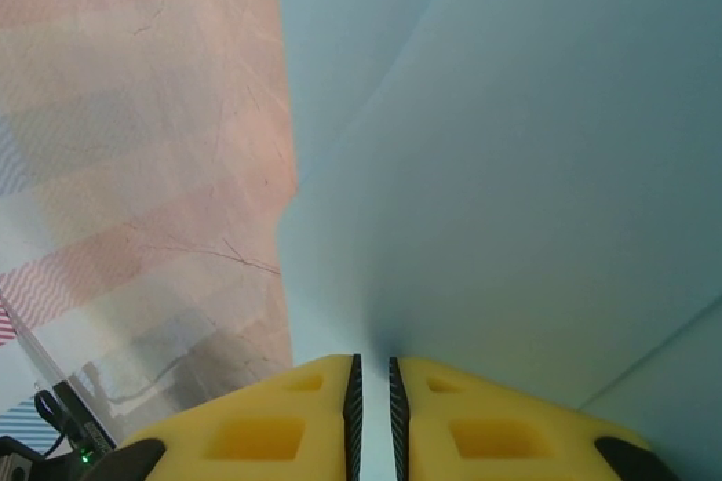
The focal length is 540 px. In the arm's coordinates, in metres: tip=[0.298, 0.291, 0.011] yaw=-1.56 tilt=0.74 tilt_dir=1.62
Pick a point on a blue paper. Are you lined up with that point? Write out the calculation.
Blue paper: at (557, 120)
Spot straight below the gripper: (392, 369)
Error right in the image ≈ 0.024 m
Error up in the image ≈ 0.054 m
Image right, in the arm's axes = (cos(yaw), sin(yaw)) = (cos(-1.56), sin(-1.56)) = (0.011, -1.000)
Image up, in the arm's axes = (-sin(yaw), cos(yaw)) = (1.000, 0.011)
Move = error right × image right + error up × image up = 0.024 × (0.011, -1.000) + 0.054 × (1.000, 0.011) = (0.054, -0.023) m
Goal = tip + move = (0.298, 0.291) + (0.054, -0.023) = (0.352, 0.268) m
Length of the move = √(0.054² + (-0.023)²) = 0.059 m
Lined up (within 0.02 m)? 0.059 ≥ 0.02, so no
